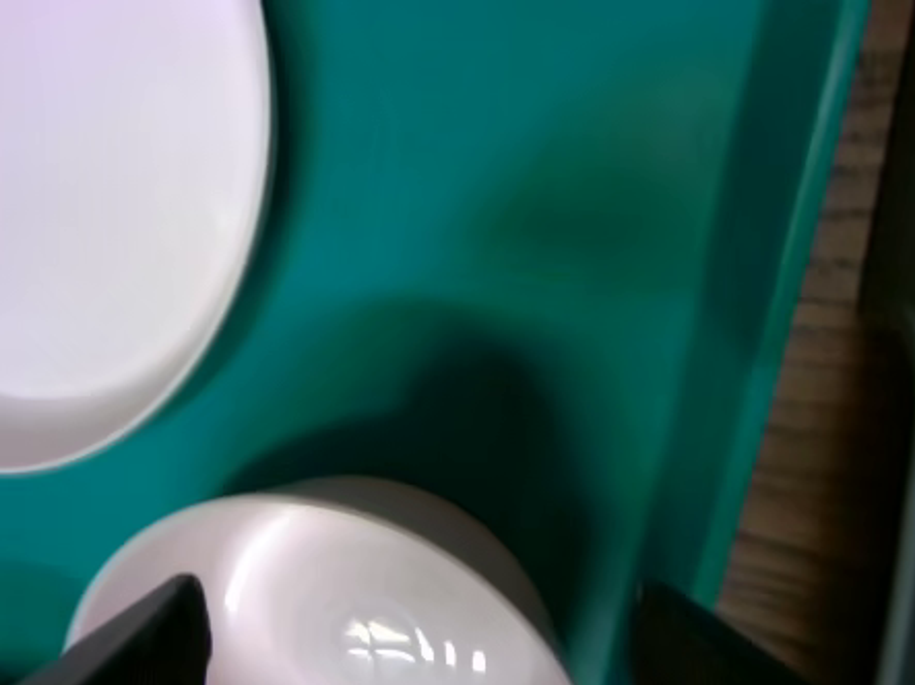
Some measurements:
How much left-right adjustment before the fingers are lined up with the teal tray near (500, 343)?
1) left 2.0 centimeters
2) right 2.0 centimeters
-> 2
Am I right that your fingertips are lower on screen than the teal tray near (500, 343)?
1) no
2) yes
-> 2
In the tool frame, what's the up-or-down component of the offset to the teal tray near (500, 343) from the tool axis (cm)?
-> up 1.0 centimeters
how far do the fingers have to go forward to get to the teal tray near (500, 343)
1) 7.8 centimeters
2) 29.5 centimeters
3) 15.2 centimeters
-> 1
